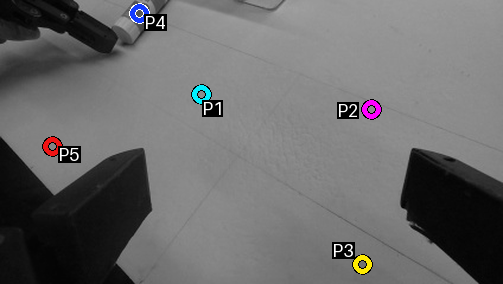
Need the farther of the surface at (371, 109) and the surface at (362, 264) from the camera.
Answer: the surface at (371, 109)
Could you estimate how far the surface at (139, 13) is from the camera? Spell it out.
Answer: twenty-eight centimetres
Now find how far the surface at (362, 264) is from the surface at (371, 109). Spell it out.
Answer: eleven centimetres
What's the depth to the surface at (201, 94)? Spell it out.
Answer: twenty-three centimetres
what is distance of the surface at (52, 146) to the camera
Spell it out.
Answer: twenty-four centimetres
